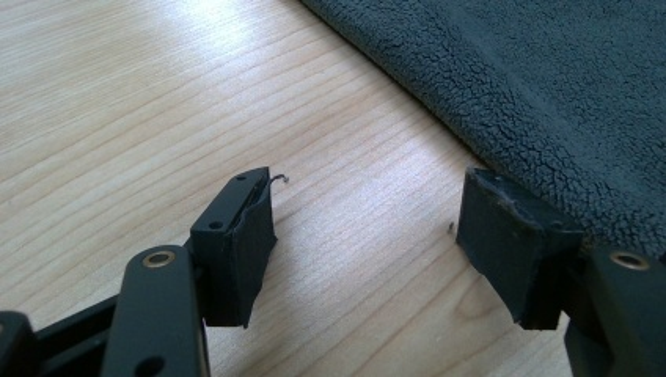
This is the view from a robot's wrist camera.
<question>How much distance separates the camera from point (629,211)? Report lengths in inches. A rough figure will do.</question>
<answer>Maybe 3in.</answer>
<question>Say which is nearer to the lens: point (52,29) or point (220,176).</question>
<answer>Point (220,176) is closer.</answer>
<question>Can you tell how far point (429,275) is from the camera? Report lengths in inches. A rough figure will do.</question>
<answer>The depth is 4in.</answer>
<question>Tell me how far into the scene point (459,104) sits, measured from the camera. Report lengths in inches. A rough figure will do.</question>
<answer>The camera is 5in from point (459,104).</answer>
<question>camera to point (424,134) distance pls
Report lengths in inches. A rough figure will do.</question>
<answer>Its depth is about 5in.</answer>
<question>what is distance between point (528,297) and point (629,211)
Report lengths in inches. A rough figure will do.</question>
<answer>My estimate is 2in.</answer>
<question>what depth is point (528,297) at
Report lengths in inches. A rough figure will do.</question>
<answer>Point (528,297) sits about 3in away.</answer>
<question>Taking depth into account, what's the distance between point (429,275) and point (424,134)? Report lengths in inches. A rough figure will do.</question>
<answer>It comes to 2in.</answer>
